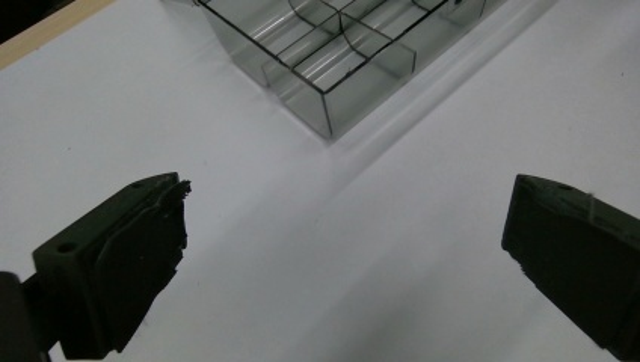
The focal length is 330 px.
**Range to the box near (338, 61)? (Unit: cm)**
21.5 cm

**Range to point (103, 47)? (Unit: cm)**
27.4 cm

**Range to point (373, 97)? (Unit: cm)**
18.1 cm

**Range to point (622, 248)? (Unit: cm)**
6.1 cm

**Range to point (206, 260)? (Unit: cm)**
16.7 cm

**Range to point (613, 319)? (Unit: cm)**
6.5 cm

